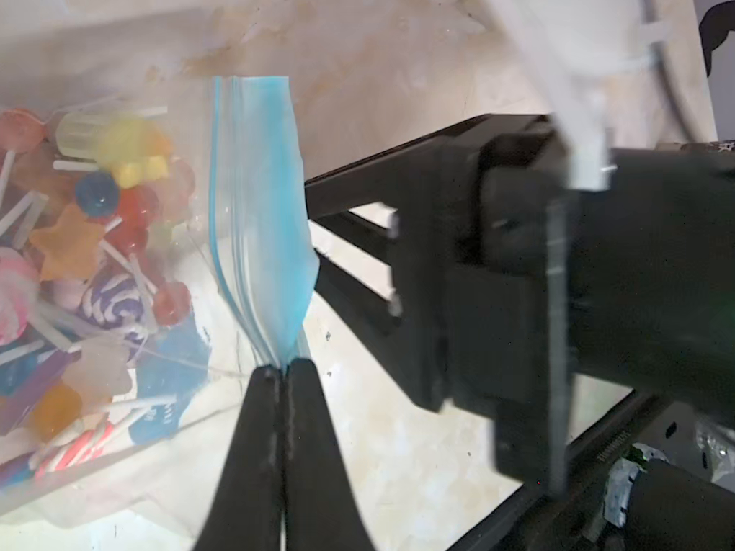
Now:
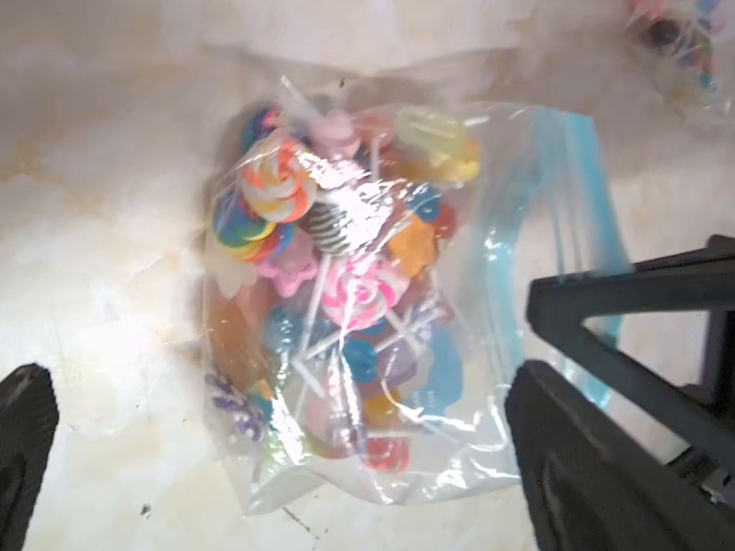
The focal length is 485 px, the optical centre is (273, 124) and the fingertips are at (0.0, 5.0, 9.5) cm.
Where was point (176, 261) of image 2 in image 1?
out of view
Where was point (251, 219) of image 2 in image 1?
out of view
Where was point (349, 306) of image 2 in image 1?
out of view
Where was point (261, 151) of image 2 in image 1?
out of view
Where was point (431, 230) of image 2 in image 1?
[96, 224]
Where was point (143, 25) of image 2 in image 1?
out of view
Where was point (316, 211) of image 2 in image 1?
out of view
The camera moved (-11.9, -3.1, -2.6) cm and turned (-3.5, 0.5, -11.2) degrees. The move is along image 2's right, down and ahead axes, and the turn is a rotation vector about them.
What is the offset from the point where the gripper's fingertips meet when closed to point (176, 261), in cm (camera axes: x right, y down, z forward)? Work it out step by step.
Match in image 1: out of view, so can't triangulate
Depth ≈ 16.3 cm
Right of the camera ≈ -3.3 cm
Down from the camera ≈ 4.3 cm
From the fingertips = (right, down, depth) - fingertips = (-3.3, 4.3, 16.3) - (0.0, 5.0, 9.5) = (-3.3, -0.7, 6.8) cm
Between the fingers? no
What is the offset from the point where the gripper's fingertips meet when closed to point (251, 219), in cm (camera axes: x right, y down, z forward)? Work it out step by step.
Match in image 1: out of view, so can't triangulate
Depth ≈ 15.7 cm
Right of the camera ≈ -0.7 cm
Down from the camera ≈ 2.9 cm
From the fingertips = (right, down, depth) - fingertips = (-0.7, 2.9, 15.7) - (0.0, 5.0, 9.5) = (-0.7, -2.1, 6.2) cm
Between the fingers? no
